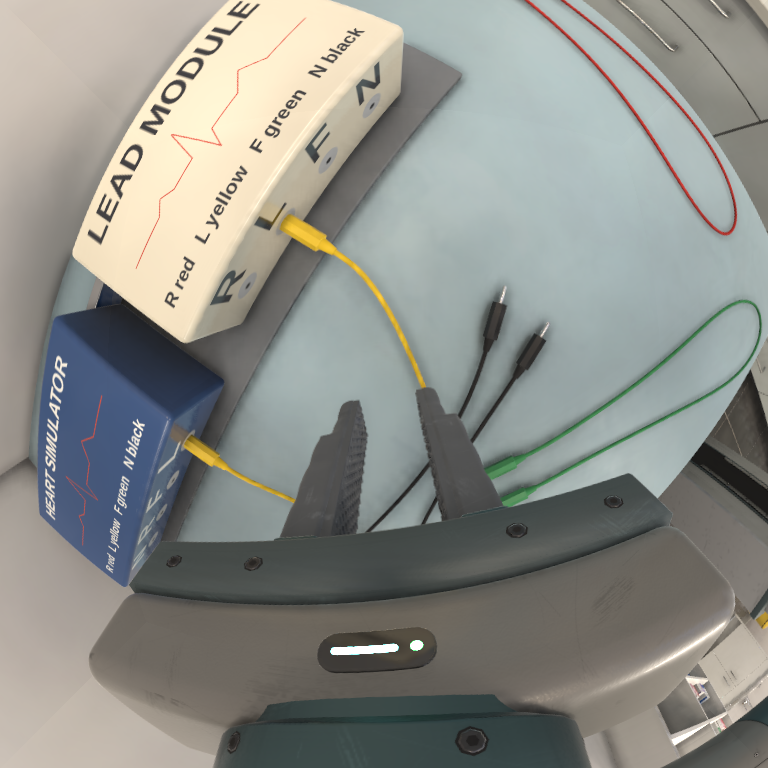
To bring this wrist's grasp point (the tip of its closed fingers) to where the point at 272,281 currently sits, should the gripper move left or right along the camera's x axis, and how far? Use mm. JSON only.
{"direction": "left", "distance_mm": 87}

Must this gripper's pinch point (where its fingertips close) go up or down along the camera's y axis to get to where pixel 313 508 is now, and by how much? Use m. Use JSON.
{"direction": "down", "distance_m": 0.022}

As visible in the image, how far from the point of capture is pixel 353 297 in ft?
0.84

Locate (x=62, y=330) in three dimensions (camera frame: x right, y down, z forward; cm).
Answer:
(-22.4, -3.7, 17.1)

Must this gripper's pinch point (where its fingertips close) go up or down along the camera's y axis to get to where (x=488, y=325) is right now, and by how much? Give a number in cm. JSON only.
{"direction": "up", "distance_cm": 6.1}

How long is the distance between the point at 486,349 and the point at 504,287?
4.9 cm

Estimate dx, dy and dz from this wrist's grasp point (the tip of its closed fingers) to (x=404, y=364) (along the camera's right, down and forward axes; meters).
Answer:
(0.012, -0.032, 0.063)

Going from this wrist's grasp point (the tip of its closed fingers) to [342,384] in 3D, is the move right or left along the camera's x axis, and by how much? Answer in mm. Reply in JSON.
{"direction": "left", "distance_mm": 37}

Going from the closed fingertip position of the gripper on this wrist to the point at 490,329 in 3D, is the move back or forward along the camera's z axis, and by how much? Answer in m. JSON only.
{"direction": "forward", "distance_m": 0.043}

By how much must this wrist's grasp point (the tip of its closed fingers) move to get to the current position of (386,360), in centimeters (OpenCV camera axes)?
(-0.2, -3.5, 6.2)

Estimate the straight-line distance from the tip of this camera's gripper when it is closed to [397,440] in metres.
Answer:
0.09

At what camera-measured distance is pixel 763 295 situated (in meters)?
0.23

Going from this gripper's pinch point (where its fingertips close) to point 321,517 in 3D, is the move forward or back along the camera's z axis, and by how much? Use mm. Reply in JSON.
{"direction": "back", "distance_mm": 107}

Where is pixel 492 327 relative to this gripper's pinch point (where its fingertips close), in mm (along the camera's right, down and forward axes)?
(76, -59, 42)

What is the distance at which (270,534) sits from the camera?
324mm

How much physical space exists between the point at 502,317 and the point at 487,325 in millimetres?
13

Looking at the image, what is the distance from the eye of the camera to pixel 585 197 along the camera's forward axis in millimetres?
227

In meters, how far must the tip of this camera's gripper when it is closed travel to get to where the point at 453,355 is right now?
0.09

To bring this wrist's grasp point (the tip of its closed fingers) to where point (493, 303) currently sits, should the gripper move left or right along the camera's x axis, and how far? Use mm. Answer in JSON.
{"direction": "right", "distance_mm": 77}
